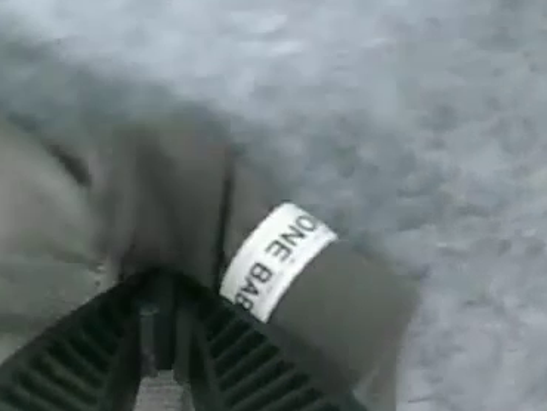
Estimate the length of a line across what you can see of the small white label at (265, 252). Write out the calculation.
Actual size ≈ 1.1 cm
Endpoints: (247, 237), (295, 278)
Apparent size = √((295 - 247)² + (278 - 237)²) = 63 px
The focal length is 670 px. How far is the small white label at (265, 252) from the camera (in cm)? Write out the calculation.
Depth = focal length · actual size / apparent size = 670 · 1.1 / 63 = 11.7 cm
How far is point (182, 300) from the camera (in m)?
0.121
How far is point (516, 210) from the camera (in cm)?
12.4
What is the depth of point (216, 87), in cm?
11.8
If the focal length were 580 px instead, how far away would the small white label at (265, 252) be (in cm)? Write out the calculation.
Depth = focal length · actual size / apparent size = 580 · 1.1 / 63 = 10.1 cm
